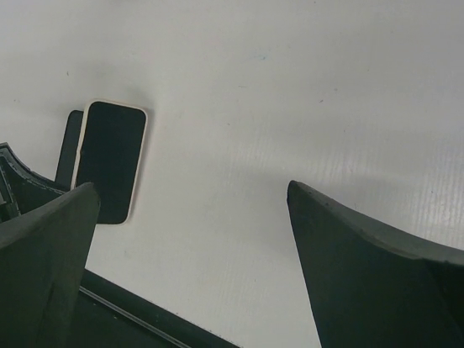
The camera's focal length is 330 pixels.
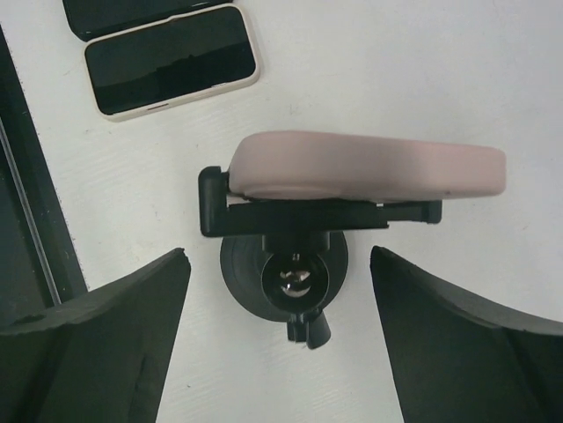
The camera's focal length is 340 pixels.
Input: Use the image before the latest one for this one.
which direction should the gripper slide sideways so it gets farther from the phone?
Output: Right.
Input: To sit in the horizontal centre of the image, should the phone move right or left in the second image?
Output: Right.
